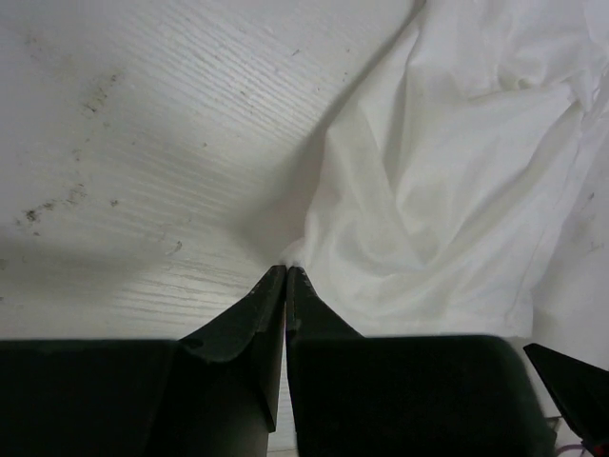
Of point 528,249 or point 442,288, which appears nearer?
point 442,288

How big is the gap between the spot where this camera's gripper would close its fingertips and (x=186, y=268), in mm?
48

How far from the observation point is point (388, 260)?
0.220 metres

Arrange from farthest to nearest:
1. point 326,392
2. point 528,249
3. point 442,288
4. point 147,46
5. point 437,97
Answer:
point 528,249, point 442,288, point 437,97, point 147,46, point 326,392

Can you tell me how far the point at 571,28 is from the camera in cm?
26.4

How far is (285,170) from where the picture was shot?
0.178 metres

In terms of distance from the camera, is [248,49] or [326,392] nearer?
[326,392]

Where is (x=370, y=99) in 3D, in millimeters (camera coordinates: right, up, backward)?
(37, 68, -187)

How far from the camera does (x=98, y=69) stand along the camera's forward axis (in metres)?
0.128

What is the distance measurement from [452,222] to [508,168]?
0.230 feet

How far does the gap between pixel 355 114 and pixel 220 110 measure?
0.223ft

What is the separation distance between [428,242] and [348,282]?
0.064 meters

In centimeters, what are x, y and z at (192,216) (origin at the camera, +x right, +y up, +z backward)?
(-4.5, 0.7, -16.1)

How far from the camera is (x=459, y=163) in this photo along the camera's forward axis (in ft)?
0.784

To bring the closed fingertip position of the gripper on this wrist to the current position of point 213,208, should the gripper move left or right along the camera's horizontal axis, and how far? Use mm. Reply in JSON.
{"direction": "left", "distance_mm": 33}

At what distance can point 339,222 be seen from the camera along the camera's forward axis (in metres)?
0.198

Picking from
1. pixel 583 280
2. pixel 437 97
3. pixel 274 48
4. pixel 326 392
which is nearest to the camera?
pixel 326 392

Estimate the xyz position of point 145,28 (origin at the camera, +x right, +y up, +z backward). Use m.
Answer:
(-0.054, 0.074, -0.131)

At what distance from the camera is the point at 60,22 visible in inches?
4.68

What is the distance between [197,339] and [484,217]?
259 millimetres

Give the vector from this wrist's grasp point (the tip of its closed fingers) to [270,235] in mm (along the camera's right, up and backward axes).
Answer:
(-9, 16, -35)

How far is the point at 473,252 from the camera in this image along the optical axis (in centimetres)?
27.1

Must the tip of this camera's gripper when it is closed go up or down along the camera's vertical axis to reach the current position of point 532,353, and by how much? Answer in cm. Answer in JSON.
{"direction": "down", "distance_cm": 9.3}

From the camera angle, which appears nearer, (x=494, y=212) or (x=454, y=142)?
(x=454, y=142)

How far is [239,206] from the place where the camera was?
0.171 m

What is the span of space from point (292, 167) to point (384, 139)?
60 mm

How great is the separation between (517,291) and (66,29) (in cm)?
37.5
